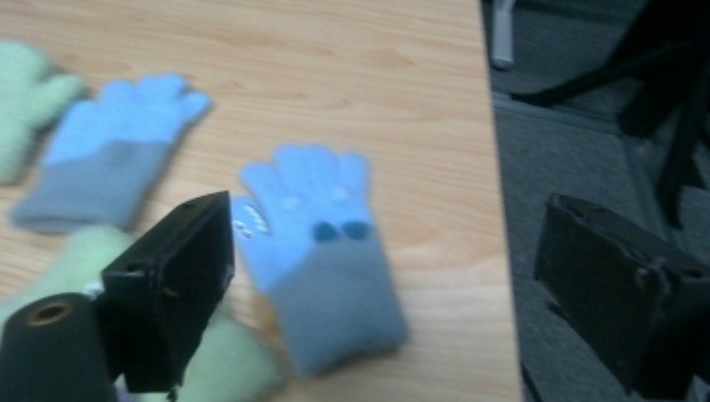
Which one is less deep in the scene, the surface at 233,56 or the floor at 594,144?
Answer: The surface at 233,56, it seems.
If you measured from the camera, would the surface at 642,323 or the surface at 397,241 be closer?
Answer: I'd say the surface at 642,323.
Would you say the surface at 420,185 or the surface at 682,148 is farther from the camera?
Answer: I think the surface at 682,148.
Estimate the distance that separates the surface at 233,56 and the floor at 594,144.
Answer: Just about 1227 millimeters.
